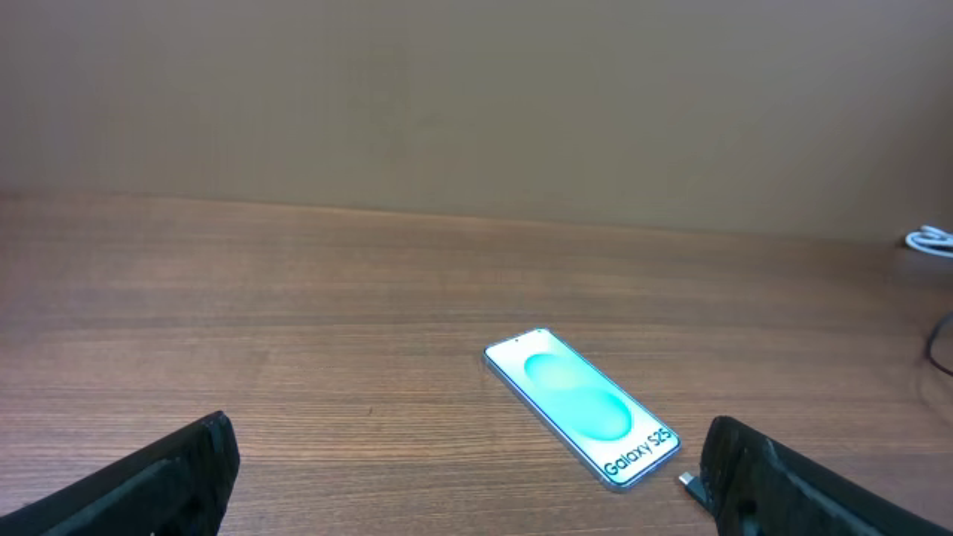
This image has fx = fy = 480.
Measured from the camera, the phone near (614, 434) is 32.7 cm away.
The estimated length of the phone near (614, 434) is 14.4 cm.
